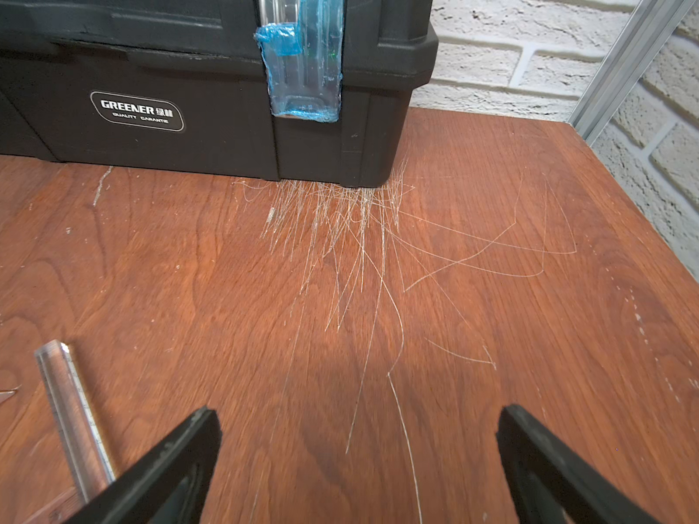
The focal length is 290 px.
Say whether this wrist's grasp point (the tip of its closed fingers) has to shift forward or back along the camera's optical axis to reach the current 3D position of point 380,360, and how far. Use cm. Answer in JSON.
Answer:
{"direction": "forward", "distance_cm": 7.8}

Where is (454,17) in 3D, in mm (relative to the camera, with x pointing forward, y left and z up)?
(349, -128, 278)

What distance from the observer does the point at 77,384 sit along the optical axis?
0.511 feet

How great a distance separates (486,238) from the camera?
23.9 centimetres

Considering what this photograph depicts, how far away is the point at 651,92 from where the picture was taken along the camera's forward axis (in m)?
0.33

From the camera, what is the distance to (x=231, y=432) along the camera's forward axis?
0.488 feet

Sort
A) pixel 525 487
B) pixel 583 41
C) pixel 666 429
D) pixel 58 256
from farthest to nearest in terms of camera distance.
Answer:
pixel 583 41 → pixel 58 256 → pixel 666 429 → pixel 525 487

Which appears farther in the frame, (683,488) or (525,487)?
(683,488)

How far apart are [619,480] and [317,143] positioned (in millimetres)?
267

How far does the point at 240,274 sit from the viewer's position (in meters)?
0.20

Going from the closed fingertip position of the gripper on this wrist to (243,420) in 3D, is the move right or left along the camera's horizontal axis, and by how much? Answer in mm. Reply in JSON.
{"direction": "left", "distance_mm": 58}

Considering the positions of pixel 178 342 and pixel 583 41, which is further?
pixel 583 41

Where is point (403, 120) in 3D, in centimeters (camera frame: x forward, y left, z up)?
(22.6, -4.2, 10.3)

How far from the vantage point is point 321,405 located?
158mm

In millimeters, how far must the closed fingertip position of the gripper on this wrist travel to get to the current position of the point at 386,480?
66

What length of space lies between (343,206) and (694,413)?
0.26 metres

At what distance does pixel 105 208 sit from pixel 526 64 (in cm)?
49.0

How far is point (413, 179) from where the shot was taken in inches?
10.91

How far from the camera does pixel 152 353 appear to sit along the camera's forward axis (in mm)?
170

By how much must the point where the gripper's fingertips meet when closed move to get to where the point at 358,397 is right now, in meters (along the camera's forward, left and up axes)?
(0.066, 0.000, -0.019)

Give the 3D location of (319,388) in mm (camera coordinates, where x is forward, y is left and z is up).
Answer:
(163, 16, -65)

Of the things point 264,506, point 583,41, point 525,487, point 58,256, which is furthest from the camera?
point 583,41

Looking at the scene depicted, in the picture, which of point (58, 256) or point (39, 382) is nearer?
point (39, 382)

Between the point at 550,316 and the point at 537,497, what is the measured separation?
0.15 m

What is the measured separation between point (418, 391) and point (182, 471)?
0.12 metres

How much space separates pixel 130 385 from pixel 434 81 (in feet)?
1.45

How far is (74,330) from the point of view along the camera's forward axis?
177 millimetres
